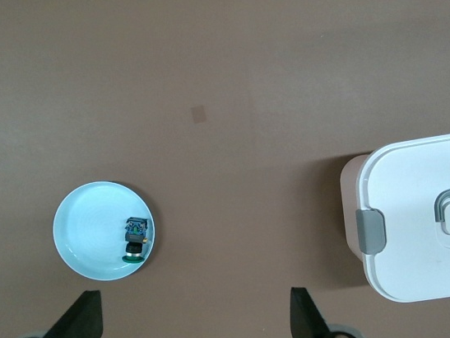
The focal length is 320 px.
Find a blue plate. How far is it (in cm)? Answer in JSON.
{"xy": [88, 237], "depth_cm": 59.9}
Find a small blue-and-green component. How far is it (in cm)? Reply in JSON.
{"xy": [135, 240], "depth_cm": 57.2}
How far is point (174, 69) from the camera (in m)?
0.578
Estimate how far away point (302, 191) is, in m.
0.603
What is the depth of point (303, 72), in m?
0.583
